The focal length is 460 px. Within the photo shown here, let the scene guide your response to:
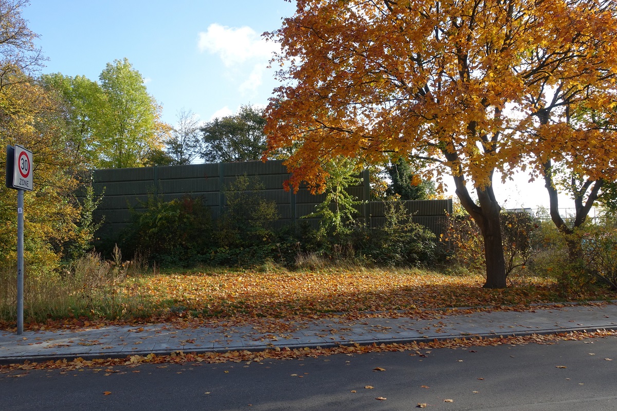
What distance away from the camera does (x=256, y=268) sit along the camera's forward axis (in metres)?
17.3

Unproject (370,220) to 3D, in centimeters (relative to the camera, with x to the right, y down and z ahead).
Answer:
(276, 65, 2019)

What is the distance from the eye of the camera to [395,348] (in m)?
7.16

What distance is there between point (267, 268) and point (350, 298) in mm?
6371

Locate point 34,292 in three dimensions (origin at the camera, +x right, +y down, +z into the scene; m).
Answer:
(-5.58, 1.76, 9.30)

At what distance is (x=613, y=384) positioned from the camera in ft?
17.8

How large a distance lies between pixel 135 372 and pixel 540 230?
508 inches

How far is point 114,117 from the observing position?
1372 inches

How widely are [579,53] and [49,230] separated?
13.5 meters

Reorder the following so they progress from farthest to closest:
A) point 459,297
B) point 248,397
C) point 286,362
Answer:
point 459,297 > point 286,362 > point 248,397

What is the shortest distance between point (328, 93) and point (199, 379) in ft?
24.2

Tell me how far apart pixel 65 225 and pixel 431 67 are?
35.2ft

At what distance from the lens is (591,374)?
5.85m

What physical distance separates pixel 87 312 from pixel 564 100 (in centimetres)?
1256

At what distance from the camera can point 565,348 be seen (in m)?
7.27

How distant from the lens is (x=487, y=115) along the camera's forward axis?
993 centimetres

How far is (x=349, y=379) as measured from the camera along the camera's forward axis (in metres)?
5.68

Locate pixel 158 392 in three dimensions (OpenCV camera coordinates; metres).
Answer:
(-1.71, 2.13, 5.20)

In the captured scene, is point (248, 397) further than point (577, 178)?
No

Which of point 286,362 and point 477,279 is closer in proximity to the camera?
point 286,362

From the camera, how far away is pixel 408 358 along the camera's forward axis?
662 centimetres

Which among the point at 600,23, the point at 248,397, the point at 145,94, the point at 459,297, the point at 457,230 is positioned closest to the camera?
the point at 248,397

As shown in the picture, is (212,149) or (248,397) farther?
(212,149)
